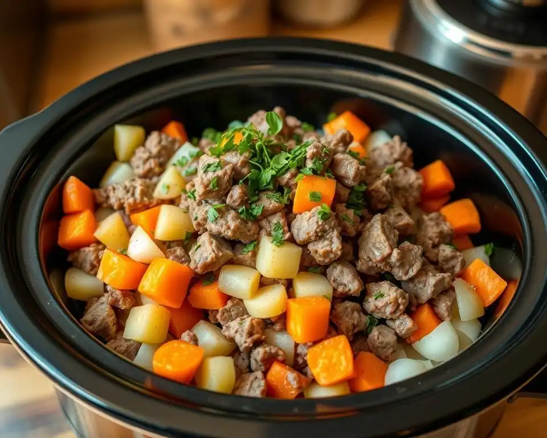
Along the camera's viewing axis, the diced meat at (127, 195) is 57.4 cm out.
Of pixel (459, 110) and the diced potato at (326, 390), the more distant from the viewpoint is pixel (459, 110).
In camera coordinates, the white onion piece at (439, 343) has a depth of 53.1 cm.
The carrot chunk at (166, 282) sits 52.0 cm from the camera.
